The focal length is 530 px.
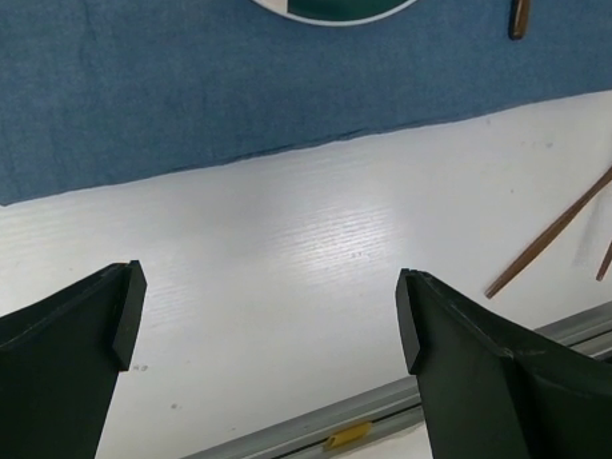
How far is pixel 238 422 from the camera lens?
1.288 ft

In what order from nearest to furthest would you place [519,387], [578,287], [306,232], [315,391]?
[519,387] < [306,232] < [315,391] < [578,287]

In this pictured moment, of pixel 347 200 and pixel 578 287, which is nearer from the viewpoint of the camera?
pixel 347 200

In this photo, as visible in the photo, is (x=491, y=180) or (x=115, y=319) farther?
(x=491, y=180)

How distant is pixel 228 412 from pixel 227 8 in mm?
278

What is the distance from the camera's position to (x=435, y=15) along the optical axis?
346 mm

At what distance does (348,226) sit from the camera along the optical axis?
0.378 meters

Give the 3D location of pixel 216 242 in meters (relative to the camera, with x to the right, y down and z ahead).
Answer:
(-0.059, 0.008, 0.344)

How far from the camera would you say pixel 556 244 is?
0.456 meters

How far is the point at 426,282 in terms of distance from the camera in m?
0.133

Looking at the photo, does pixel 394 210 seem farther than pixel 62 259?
Yes

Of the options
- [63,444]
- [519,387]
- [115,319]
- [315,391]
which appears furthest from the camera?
[315,391]

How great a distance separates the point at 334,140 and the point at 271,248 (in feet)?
0.278

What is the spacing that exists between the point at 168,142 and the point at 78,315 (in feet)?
0.686

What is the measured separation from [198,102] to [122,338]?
0.197 meters

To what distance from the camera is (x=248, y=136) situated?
321 mm

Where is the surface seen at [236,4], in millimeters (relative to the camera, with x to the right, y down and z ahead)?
(-40, -130, 300)

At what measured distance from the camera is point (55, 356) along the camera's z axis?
10.1 cm

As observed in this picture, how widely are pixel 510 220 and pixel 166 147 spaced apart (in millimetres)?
281

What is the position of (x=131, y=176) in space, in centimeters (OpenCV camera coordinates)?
(-10.3, -3.1, 30.4)

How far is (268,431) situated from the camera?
40.6cm

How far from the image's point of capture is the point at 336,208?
1.214 ft

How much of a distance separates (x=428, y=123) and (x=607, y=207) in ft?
0.695
